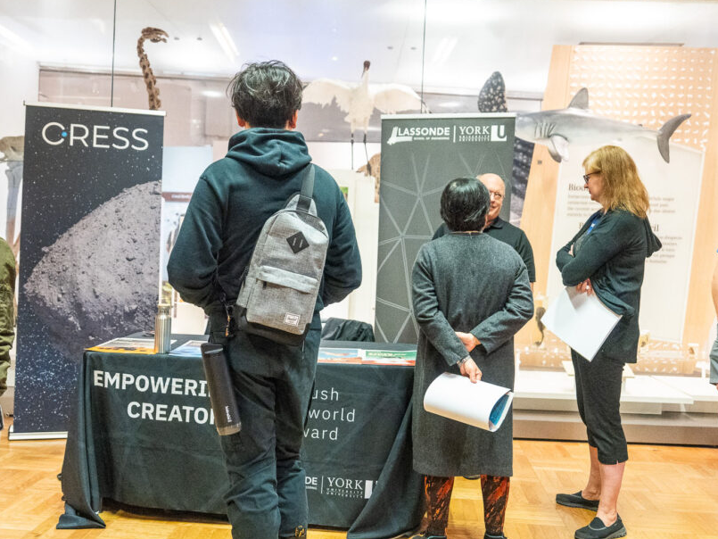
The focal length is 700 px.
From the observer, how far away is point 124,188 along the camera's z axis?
3881mm

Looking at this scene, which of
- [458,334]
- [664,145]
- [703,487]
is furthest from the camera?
[664,145]

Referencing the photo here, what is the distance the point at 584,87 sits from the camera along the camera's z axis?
448 cm

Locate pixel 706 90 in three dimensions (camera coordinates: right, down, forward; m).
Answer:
(2.20, -1.13, 4.45)

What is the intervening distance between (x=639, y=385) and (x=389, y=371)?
8.03ft

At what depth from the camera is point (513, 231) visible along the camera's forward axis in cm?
331

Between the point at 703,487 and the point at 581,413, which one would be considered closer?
the point at 581,413

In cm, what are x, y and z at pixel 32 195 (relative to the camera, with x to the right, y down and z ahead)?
(-179, -40, 381)

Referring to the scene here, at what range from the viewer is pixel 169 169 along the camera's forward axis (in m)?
4.49

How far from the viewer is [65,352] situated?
383 cm

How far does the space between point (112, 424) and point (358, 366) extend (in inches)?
40.3

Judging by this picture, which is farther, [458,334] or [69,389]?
[69,389]

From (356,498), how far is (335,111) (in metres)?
2.58

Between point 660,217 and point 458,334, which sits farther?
point 660,217

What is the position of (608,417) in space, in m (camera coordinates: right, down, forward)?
(0.96, 0.57, 2.73)

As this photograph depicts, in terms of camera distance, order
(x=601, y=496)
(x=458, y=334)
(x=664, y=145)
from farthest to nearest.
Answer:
1. (x=664, y=145)
2. (x=601, y=496)
3. (x=458, y=334)

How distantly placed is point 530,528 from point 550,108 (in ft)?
8.73

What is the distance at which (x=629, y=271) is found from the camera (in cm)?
272

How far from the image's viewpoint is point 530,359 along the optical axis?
14.8 feet

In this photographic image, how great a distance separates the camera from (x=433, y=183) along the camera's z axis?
368 cm

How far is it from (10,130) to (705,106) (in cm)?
444

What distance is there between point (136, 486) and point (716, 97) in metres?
4.05

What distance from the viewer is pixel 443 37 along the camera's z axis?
4.47 m
